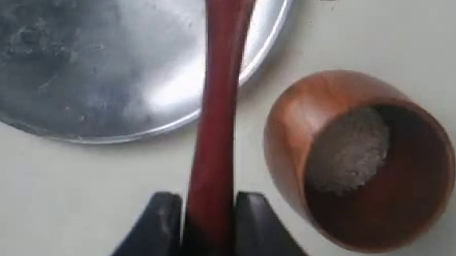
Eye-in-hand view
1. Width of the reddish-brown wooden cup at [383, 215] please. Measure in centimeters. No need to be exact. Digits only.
9
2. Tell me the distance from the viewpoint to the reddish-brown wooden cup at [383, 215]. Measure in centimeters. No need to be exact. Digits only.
24
